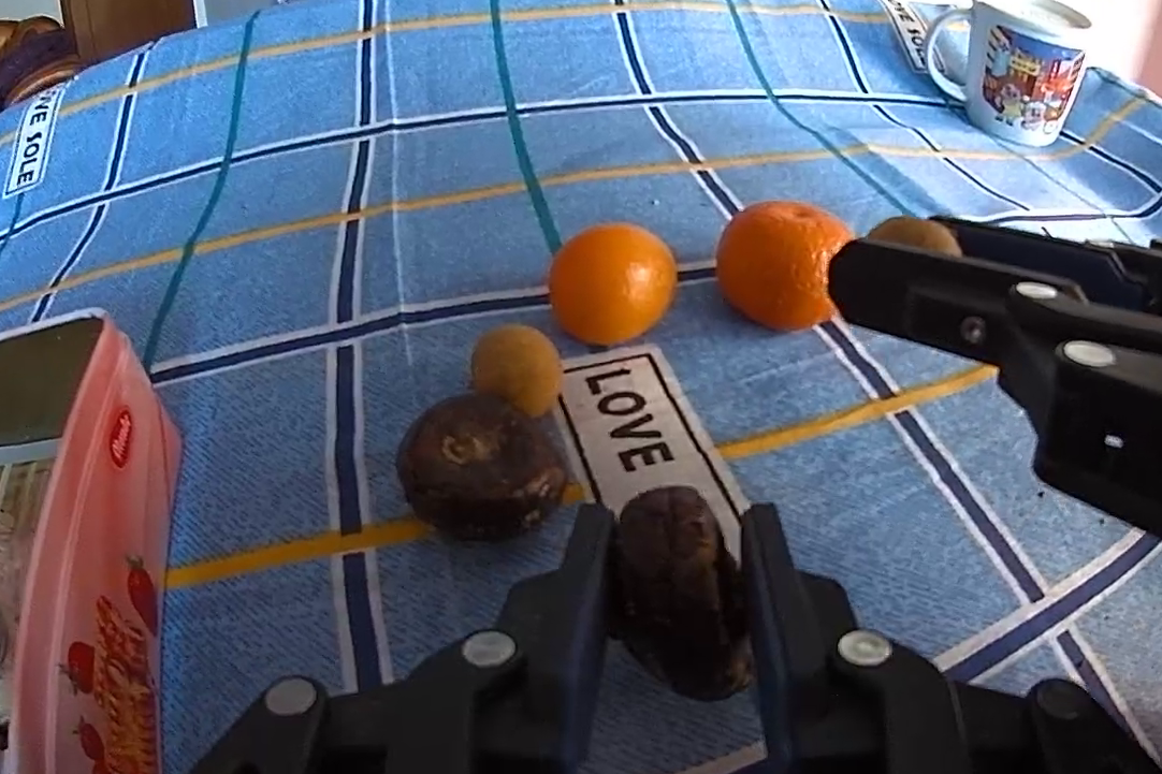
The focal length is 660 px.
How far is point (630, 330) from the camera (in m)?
0.19
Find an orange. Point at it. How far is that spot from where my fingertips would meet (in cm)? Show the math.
Where the fingertips would meet: pixel (676, 530), depth ≈ 13.1 cm
Orange: pixel (776, 247), depth ≈ 19.7 cm
Forward = object depth − fingertip depth = 19.7 − 13.1 = 6.6 cm
Right of the fingertips ≈ 3.1 cm
Down from the fingertips ≈ -6.9 cm
Distance = √(forward² + right² + down²) = √(6.6² + 3.1² + (-6.9)²) = 10.0 cm
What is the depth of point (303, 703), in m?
0.06
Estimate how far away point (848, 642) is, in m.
0.08
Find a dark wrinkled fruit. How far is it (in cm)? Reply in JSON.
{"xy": [674, 581], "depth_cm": 10.5}
